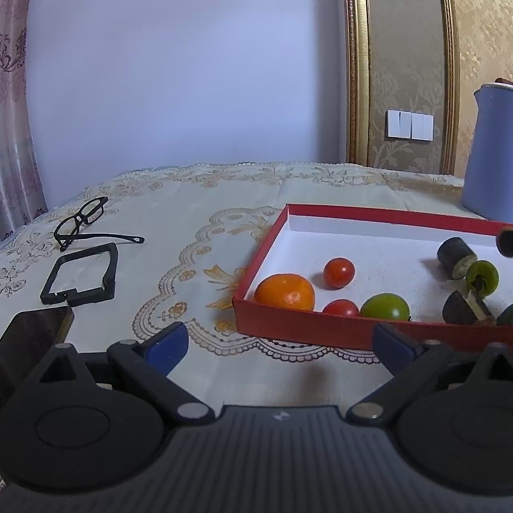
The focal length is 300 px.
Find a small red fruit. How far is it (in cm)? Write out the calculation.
Pixel: (339, 271)
Endpoints: (327, 283), (349, 261)
Size in pixels = √((349 − 327)² + (283 − 261)²) = 31 px
Real size ≈ 2.8 cm
Distance from the camera = focal length × real size / size in pixels = 300 × 2.8 / 31 = 27.1 cm
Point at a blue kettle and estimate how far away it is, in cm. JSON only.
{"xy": [503, 188], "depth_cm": 37.9}
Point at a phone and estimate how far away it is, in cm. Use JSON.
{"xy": [32, 332], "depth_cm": 19.3}
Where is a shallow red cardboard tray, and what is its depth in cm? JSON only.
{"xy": [341, 224], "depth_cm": 35.4}
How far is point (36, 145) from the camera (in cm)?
86.7
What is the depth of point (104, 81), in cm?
80.1
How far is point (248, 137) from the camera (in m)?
0.956
